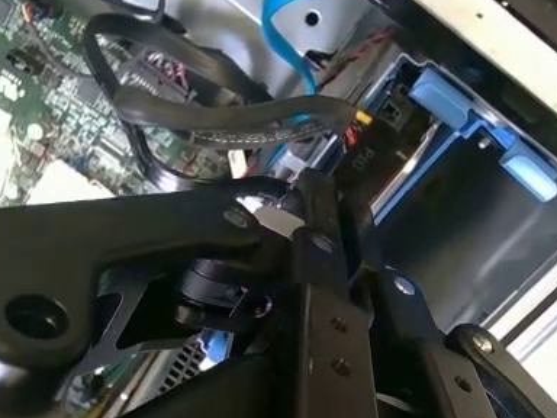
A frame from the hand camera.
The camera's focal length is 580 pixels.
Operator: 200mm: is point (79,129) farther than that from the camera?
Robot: Yes.
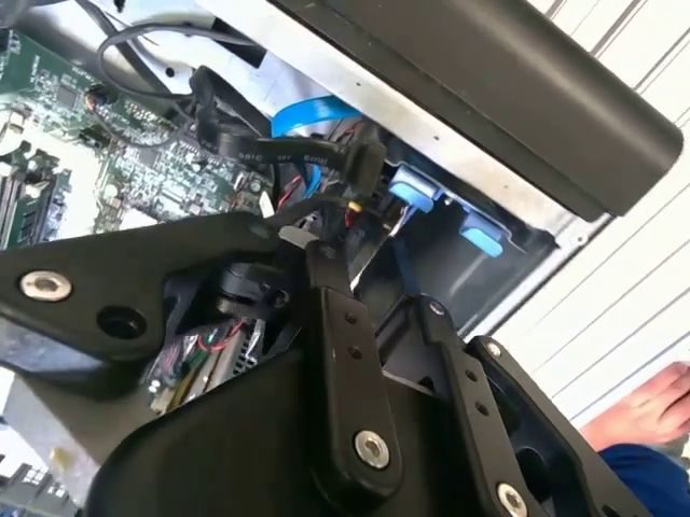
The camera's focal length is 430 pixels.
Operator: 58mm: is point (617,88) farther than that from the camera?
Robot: Yes.
